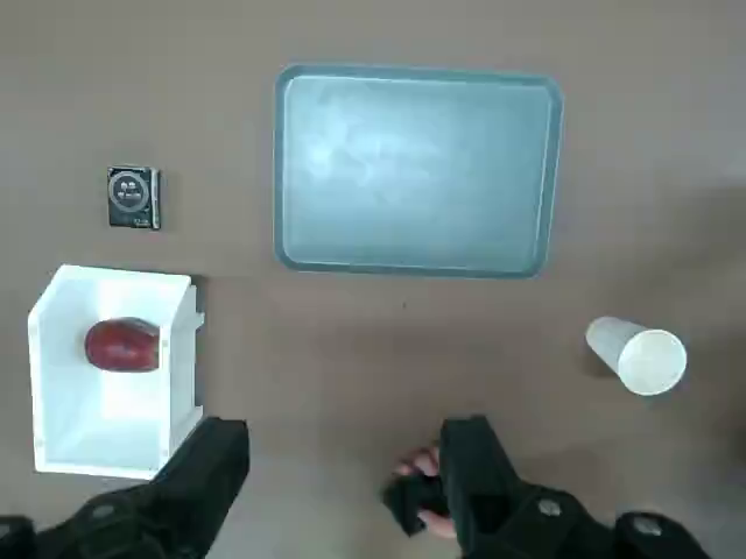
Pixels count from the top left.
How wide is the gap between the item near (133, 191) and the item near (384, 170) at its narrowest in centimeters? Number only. 14
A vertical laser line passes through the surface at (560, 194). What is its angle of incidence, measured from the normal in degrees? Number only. 0
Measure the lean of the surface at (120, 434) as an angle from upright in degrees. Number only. 3
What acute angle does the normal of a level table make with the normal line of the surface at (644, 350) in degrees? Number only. 8
